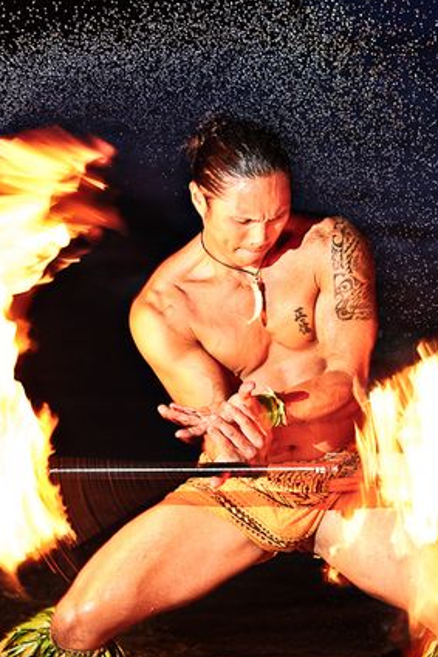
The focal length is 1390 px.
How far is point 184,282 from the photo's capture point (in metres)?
4.37

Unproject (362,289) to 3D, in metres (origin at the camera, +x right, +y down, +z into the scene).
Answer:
(0.44, -0.12, 4.26)

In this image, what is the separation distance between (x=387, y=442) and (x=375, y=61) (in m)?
10.1

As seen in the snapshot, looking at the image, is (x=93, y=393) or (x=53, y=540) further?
(x=93, y=393)

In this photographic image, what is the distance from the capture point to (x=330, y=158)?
1504cm

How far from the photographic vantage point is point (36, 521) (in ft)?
13.6

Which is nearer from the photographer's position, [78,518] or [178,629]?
[78,518]

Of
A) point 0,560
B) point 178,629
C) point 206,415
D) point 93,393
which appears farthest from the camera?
point 93,393

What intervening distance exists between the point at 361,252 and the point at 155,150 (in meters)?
13.6

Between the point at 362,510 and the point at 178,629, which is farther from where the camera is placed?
the point at 178,629

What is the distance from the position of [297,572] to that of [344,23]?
7.31 m

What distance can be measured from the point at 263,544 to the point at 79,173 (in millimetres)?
1371

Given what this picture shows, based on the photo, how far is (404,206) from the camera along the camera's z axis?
16.7 metres

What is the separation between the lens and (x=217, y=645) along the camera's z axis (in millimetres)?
5921

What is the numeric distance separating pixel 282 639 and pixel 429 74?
8.05 metres

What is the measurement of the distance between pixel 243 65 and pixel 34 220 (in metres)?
9.85

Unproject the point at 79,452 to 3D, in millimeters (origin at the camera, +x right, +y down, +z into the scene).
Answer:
(-1181, 1050, 11758)

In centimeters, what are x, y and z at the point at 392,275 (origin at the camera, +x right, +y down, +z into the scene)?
(210, -64, 1687)

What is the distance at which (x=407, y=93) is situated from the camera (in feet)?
44.5

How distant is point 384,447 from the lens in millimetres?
3893

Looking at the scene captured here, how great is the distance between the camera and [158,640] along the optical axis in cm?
589

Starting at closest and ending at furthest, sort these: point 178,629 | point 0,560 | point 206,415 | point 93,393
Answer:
point 206,415 → point 0,560 → point 178,629 → point 93,393

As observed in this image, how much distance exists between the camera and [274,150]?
4.10m
